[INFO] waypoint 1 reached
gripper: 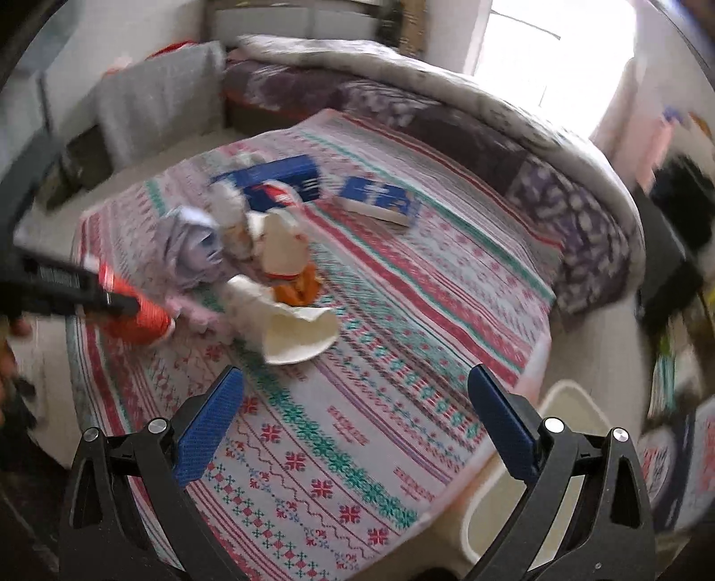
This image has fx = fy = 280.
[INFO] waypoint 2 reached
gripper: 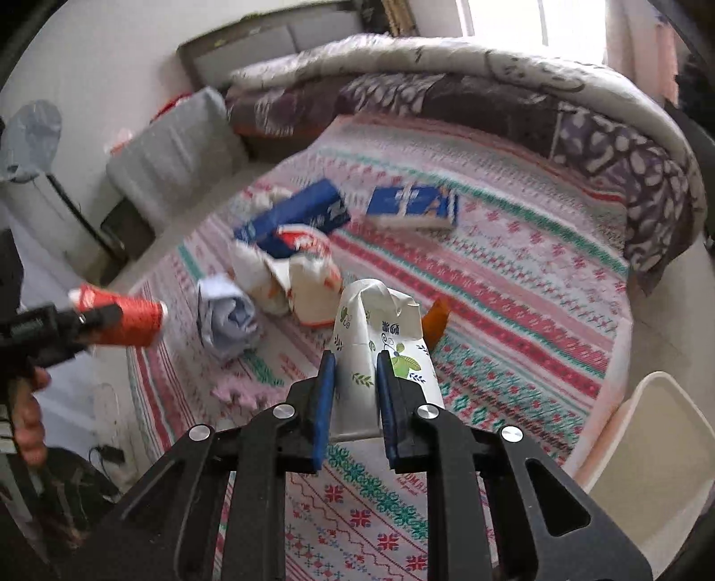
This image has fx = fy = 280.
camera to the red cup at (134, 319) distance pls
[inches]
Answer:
I'd estimate 6.4in.
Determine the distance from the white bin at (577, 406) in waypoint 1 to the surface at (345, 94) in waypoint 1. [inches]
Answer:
My estimate is 31.9in.
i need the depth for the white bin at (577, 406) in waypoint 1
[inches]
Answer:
It's roughly 8.9in from the lens.
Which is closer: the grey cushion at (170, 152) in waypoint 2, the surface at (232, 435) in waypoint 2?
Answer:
The closer one is the surface at (232, 435) in waypoint 2.
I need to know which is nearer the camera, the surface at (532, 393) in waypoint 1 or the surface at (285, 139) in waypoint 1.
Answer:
The surface at (532, 393) in waypoint 1 is closest.
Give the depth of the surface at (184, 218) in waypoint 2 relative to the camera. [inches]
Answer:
45.4in, roughly.
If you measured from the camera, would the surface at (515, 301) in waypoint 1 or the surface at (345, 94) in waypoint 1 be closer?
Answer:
the surface at (515, 301) in waypoint 1
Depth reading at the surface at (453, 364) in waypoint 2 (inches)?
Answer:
It's about 8.2in away.
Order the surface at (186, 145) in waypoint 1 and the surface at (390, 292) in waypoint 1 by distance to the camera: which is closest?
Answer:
The surface at (390, 292) in waypoint 1 is the nearer one.
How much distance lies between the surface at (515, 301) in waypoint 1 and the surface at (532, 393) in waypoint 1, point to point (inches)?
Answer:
The distance is about 4.5in.
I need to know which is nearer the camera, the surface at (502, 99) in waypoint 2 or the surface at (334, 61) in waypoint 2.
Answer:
That's the surface at (502, 99) in waypoint 2.
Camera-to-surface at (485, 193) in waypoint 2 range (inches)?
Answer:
It's 11.9in away.
